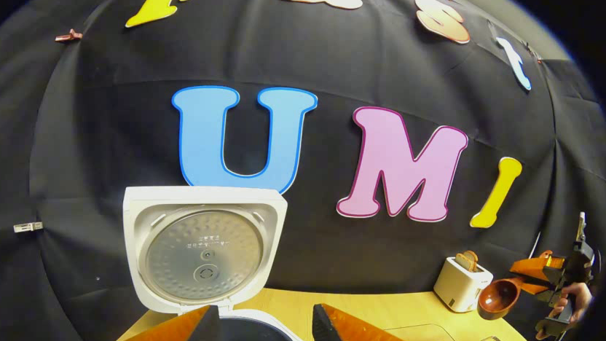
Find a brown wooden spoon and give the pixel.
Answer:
[498, 297]

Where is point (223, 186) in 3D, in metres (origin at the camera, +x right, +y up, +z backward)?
(-0.184, -0.039, -0.520)

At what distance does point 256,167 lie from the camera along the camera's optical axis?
0.526 m

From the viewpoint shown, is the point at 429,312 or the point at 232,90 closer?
the point at 232,90

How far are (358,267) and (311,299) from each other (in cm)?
19.2

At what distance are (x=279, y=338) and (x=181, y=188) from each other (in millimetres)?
313

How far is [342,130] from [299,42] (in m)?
0.265

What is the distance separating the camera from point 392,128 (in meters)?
0.524

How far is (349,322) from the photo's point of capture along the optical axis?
103mm

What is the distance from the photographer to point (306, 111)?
51.0cm

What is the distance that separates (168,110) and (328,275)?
0.664 m

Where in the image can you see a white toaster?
[461, 283]

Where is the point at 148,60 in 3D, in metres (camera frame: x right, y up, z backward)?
(-0.381, 0.355, -0.452)

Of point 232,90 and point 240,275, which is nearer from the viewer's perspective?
point 240,275

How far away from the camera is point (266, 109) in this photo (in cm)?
50.5

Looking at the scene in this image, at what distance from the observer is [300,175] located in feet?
1.773

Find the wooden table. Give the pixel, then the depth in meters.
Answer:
(387, 315), 0.559 meters

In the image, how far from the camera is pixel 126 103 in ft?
1.525

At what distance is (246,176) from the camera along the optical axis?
52.4cm

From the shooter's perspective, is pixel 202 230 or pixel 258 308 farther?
pixel 258 308
